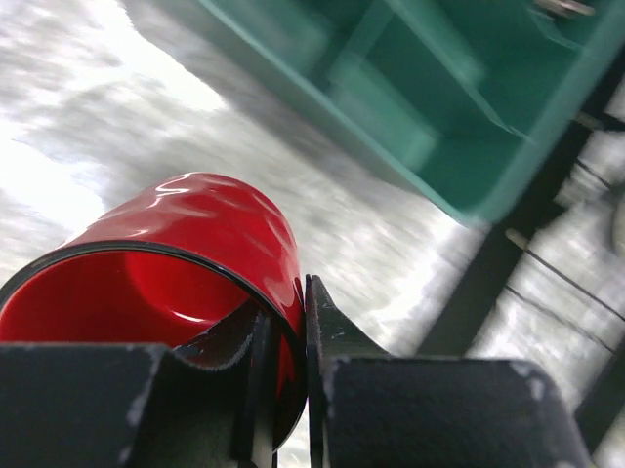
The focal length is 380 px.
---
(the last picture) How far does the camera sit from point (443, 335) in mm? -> 286
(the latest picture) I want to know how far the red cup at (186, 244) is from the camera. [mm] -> 90
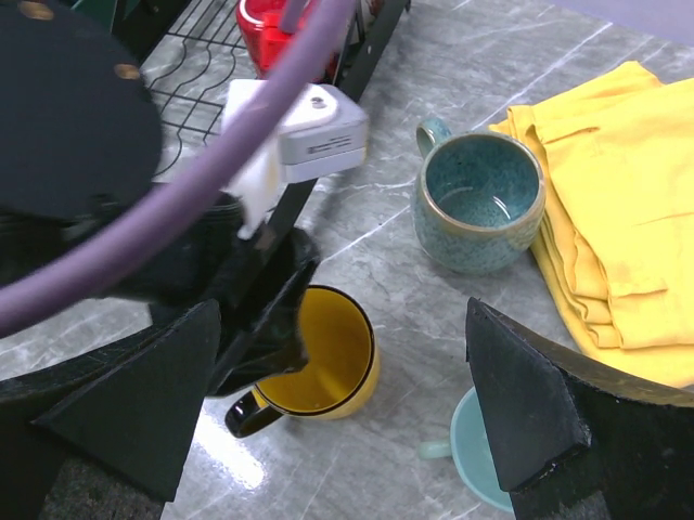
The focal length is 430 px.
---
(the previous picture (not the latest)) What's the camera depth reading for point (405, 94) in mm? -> 256
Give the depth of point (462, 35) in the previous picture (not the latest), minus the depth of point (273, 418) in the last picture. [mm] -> -52
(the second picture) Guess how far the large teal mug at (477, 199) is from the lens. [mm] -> 394
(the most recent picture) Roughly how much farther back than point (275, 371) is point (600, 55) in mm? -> 206
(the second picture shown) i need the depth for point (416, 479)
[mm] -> 320
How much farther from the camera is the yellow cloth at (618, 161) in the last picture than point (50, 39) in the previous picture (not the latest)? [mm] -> 186
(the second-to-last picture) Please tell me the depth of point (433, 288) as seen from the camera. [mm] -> 333
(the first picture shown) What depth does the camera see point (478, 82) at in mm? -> 270
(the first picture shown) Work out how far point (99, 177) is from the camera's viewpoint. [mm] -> 211
